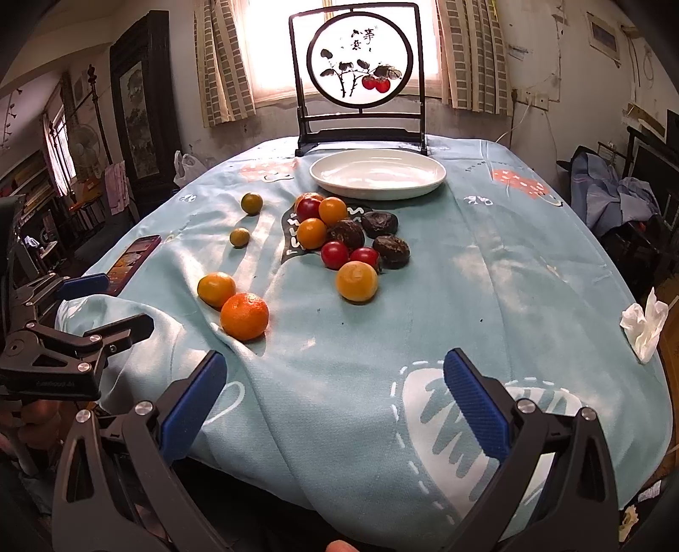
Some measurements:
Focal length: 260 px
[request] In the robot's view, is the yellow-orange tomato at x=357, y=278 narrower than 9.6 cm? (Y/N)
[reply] Y
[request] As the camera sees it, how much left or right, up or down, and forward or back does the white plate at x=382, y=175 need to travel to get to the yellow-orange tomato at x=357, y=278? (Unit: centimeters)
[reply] 7 cm to the left, 20 cm down, 25 cm back
